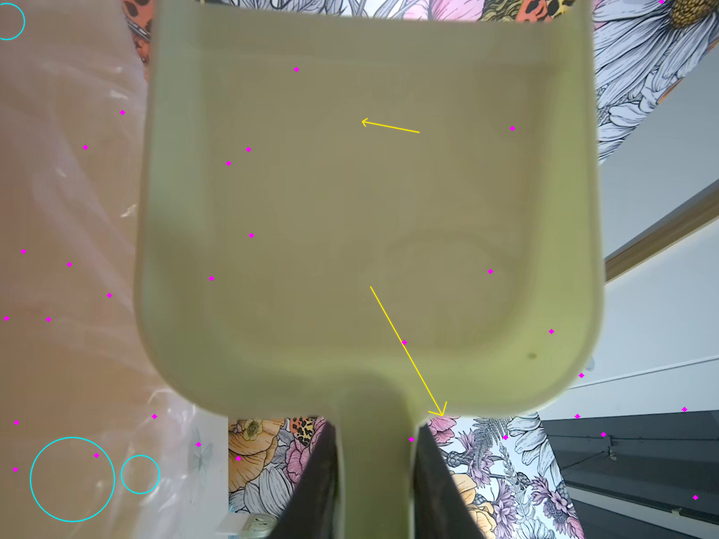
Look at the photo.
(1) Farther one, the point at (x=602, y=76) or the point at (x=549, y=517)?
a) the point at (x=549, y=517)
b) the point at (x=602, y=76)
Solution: a) the point at (x=549, y=517)
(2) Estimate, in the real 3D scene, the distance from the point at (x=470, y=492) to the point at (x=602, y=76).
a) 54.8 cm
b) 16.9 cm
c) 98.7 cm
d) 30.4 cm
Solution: c) 98.7 cm
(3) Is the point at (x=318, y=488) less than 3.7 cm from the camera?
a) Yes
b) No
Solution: b) No
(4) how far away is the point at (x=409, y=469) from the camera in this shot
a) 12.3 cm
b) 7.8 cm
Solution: b) 7.8 cm
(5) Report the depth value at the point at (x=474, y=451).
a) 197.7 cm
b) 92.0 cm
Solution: b) 92.0 cm
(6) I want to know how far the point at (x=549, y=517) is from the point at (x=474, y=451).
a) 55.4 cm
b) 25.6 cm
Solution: b) 25.6 cm
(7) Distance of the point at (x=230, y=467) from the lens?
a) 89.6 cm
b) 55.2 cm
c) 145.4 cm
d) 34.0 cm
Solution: a) 89.6 cm
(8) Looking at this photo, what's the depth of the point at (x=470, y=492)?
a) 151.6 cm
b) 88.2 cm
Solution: b) 88.2 cm
